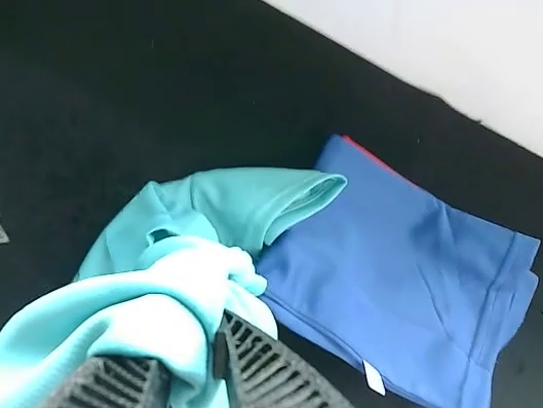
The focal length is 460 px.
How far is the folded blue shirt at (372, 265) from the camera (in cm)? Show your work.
Physical size ≈ 17.2 cm
Edges: (295, 224), (509, 339)
Size in pixels = sqrt((509 - 295)^2 + (339 - 224)^2) = 243 px
Distance from the camera = focal length * physical size / size in pixels = 460 * 17.2 / 243 = 32.6 cm
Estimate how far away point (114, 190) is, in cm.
34.2
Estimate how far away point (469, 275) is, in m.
0.340
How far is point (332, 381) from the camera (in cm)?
33.6
